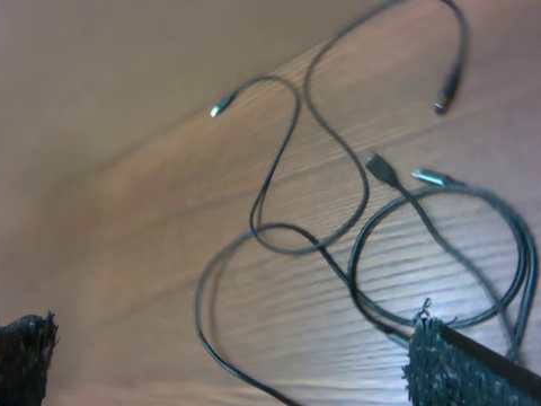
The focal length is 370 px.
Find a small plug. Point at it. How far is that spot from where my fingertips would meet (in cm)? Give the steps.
Where the fingertips would meet: pixel (234, 335), depth ≈ 9.5 cm
Small plug: pixel (380, 168), depth ≈ 34.5 cm
Forward = object depth - fingertip depth = 34.5 - 9.5 = 25.0 cm
Right of the fingertips ≈ 13.7 cm
Down from the fingertips ≈ -6.6 cm
Total distance = sqrt(forward^2 + right^2 + down^2) = sqrt(25.0^2 + 13.7^2 + (-6.6)^2) = 29.3 cm
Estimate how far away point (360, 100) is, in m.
0.385
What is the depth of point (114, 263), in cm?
55.6
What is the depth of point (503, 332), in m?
0.251
